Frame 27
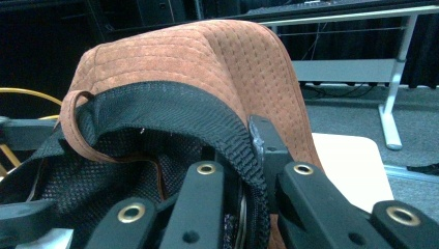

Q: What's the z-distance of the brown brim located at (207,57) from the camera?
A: around 132 mm
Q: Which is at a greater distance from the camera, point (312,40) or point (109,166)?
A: point (312,40)
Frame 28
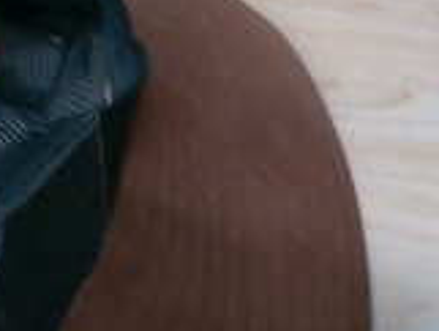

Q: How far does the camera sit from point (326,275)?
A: around 202 mm
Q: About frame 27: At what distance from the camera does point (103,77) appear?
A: around 137 mm
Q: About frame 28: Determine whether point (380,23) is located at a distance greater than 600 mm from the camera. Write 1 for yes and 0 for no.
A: 0
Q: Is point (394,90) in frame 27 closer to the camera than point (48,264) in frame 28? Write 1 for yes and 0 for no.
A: 0
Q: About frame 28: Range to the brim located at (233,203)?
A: around 209 mm
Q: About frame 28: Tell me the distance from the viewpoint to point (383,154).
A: around 236 mm
